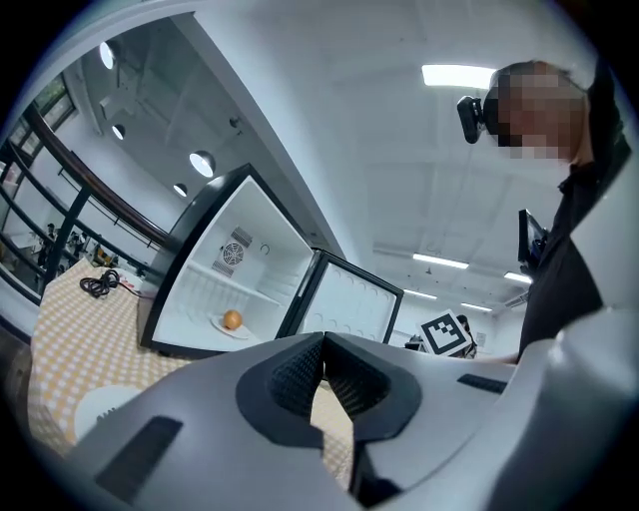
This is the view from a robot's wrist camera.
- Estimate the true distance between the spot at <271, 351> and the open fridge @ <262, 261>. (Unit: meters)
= 0.63
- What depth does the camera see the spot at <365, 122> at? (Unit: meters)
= 1.81
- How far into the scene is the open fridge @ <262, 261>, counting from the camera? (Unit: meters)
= 0.65
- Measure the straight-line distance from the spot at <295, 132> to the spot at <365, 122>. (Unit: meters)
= 1.33
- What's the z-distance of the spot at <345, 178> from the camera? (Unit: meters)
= 2.32
